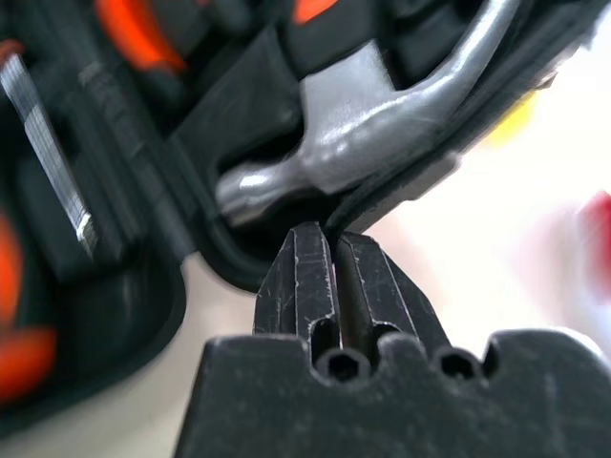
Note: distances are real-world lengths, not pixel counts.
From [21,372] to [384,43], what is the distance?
0.134 meters

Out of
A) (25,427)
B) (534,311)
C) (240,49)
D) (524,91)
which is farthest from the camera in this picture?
(534,311)

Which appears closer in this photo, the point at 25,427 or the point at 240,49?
the point at 25,427

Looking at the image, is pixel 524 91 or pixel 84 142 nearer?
pixel 524 91

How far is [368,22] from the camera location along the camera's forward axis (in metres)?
0.098

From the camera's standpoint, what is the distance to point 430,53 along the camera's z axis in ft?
0.331

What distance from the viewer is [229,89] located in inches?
4.66

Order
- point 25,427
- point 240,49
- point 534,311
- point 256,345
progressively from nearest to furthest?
point 256,345
point 25,427
point 240,49
point 534,311

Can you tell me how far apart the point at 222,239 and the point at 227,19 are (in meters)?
0.077

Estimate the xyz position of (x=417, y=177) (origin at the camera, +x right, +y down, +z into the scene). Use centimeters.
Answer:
(2.9, -1.2, 9.5)

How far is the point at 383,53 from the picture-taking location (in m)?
0.098

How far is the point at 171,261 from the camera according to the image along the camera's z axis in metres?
0.130

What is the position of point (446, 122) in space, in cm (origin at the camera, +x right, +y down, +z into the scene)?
(3.4, -2.5, 8.9)

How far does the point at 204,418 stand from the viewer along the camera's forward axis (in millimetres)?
43

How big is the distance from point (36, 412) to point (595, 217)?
356mm

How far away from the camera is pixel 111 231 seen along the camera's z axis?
12.1 centimetres

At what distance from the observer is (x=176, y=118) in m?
0.145

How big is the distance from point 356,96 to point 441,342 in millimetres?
63

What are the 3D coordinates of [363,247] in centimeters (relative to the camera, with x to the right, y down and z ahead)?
(1.4, 0.5, 8.7)

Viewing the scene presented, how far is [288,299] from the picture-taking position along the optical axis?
0.069m

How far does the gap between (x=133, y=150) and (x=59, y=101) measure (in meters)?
0.033

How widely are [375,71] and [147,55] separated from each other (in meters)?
0.091

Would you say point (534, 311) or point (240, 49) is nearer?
point (240, 49)
